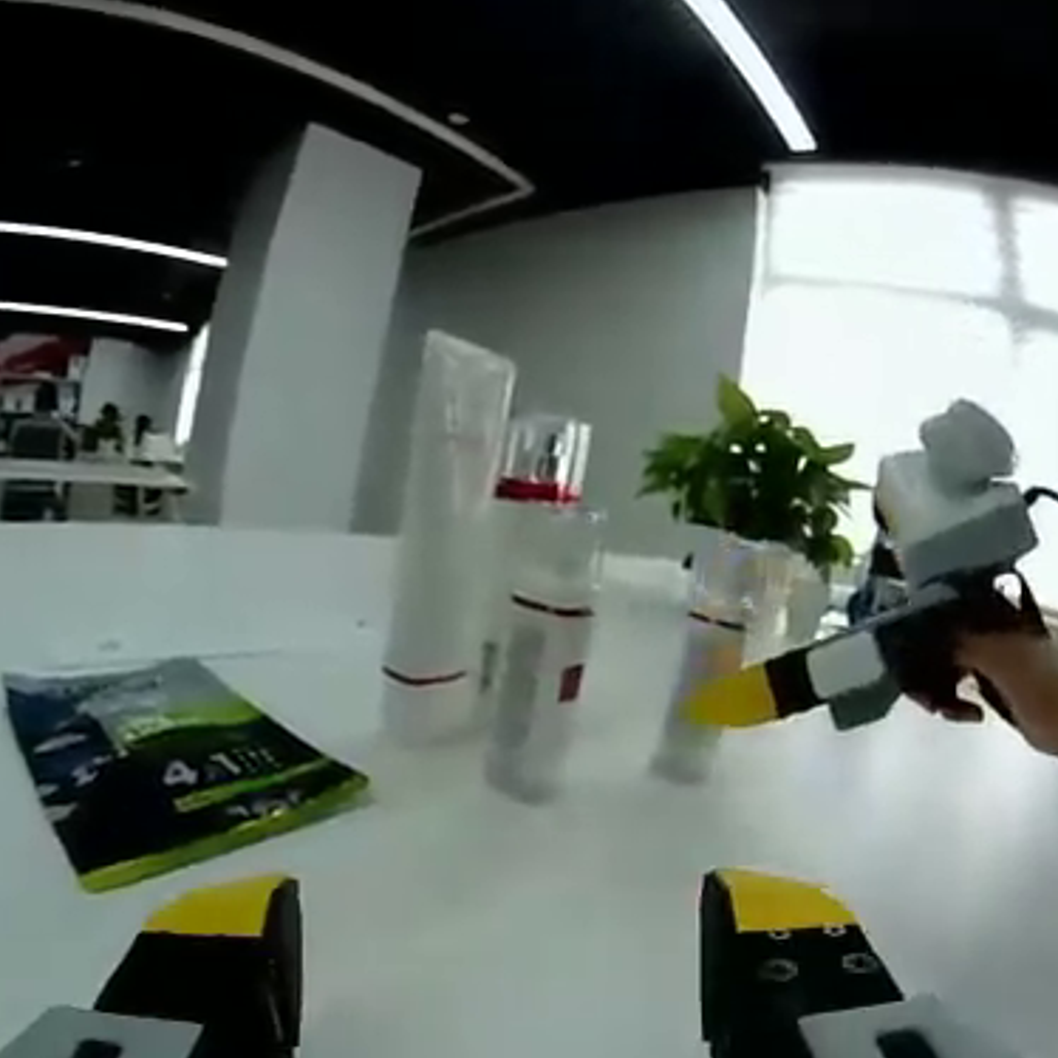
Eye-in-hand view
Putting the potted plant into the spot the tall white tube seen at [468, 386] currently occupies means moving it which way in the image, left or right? left
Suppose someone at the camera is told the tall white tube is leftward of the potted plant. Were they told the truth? yes
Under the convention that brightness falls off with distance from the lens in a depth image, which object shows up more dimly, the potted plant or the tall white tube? the potted plant
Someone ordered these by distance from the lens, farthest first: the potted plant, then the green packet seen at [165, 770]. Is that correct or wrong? correct
